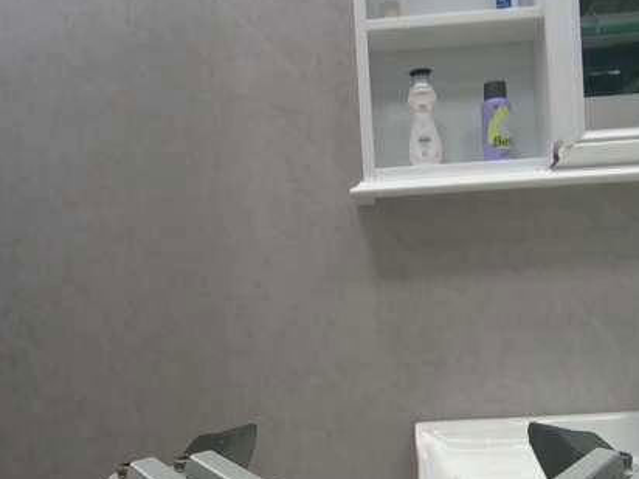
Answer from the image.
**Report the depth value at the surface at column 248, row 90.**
102 cm

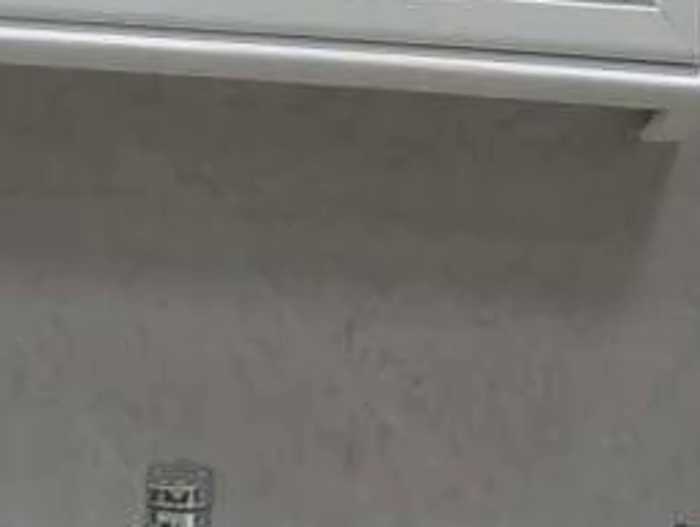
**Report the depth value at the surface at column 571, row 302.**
74 cm

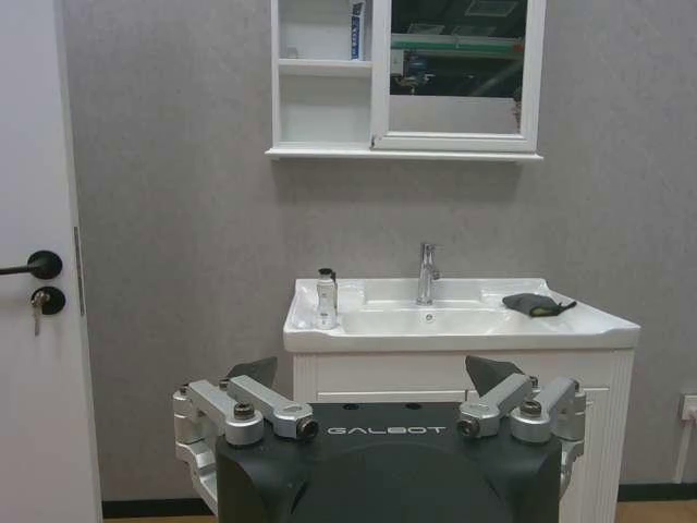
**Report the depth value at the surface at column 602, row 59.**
131 cm

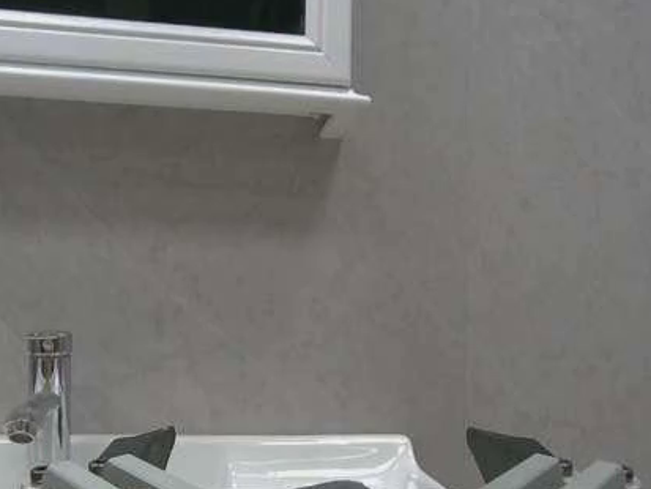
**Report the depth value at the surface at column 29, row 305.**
68 cm

